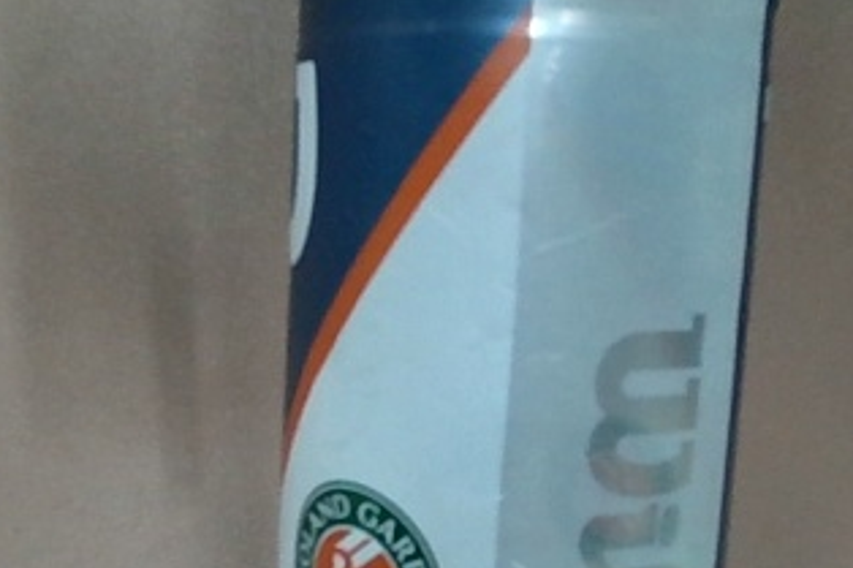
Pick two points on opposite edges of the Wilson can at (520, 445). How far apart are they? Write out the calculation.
Actual span ≈ 6.6 cm
Opposite edges: (286, 438), (734, 453)
Span in the image = √((734 − 286)² + (453 − 438)²) = 448 px
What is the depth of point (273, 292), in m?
0.209
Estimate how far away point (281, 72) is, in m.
0.203
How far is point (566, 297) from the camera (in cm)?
13.5
